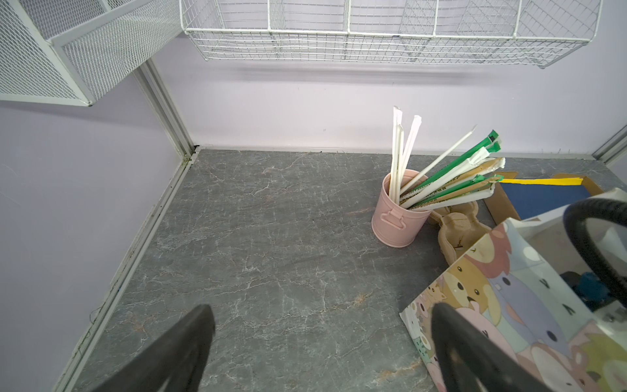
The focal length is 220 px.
Question: Forward distance along the gripper's axis, fingertips to the bag at x=508, y=305, in cm? Leave out the unit.
Answer: 5.4

Question: What's the lateral misalignment of the bag at x=508, y=305 relative to the jaws, in cm? Leave out the unit. Positive means right.
Answer: 15.2

